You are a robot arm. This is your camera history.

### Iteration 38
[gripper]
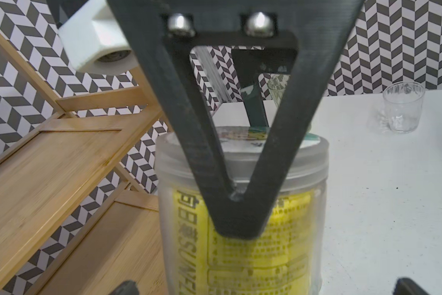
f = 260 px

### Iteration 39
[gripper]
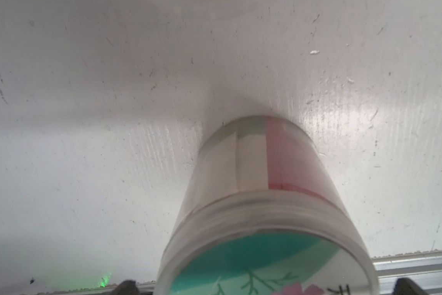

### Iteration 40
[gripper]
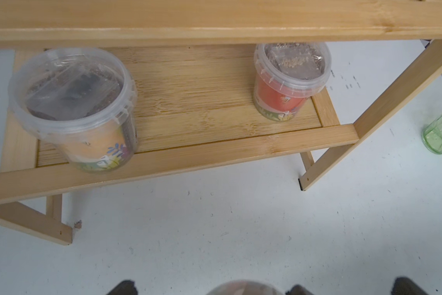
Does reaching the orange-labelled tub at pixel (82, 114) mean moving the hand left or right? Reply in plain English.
That's left.
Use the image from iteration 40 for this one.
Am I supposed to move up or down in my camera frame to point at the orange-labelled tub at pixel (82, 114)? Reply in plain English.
Up, in its own frame.
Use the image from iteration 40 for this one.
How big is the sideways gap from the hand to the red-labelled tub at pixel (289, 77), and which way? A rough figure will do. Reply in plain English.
My estimate is 3 cm right.
